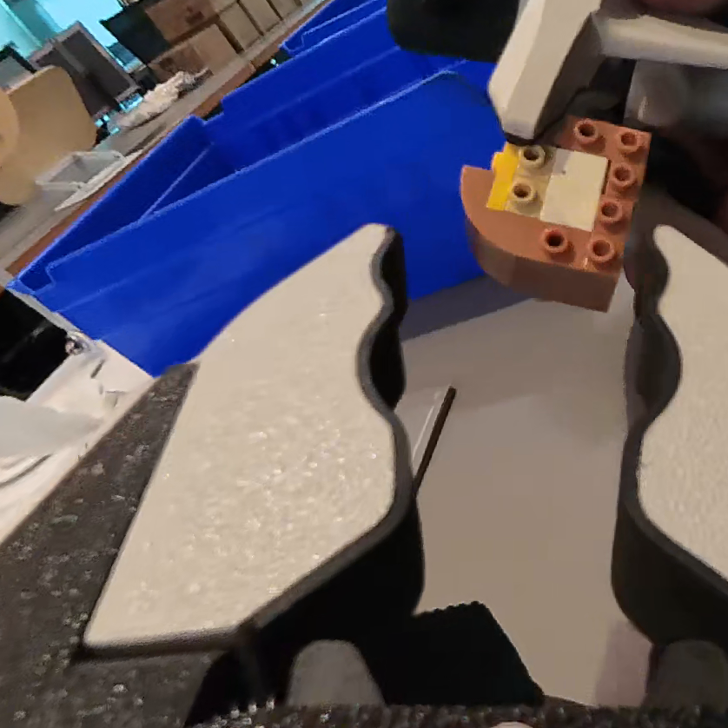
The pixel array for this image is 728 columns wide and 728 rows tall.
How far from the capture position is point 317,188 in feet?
1.05

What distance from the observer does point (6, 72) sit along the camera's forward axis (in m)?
2.51

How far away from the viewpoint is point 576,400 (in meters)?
0.24

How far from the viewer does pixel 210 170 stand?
549mm

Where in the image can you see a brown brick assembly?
(554, 225)
